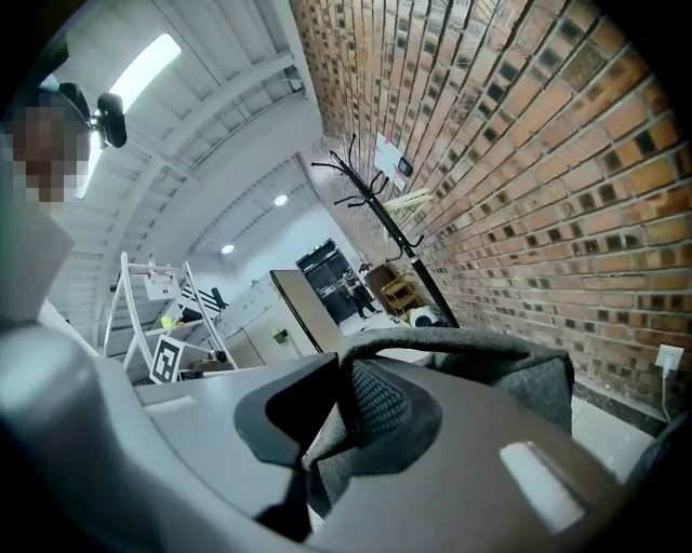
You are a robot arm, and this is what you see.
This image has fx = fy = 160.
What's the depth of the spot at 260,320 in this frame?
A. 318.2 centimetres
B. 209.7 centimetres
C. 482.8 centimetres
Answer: B. 209.7 centimetres
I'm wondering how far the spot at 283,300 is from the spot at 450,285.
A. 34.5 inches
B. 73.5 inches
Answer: B. 73.5 inches
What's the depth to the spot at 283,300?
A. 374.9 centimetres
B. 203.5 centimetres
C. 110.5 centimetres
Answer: B. 203.5 centimetres
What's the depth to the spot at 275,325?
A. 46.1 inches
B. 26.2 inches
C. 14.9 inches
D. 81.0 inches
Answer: D. 81.0 inches
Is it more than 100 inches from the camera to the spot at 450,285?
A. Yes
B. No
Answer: B. No
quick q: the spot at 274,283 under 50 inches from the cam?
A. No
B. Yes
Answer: A. No
